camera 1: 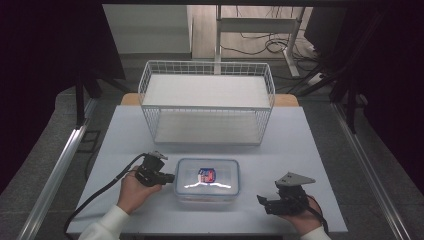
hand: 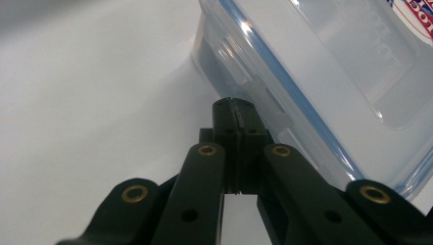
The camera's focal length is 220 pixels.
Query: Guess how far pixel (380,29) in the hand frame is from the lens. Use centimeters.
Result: Around 19.6 centimetres
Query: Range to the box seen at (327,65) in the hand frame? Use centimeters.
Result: Around 17.3 centimetres
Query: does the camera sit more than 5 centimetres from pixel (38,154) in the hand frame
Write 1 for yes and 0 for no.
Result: 1
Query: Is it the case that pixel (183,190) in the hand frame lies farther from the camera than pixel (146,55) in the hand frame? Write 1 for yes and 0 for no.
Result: 0
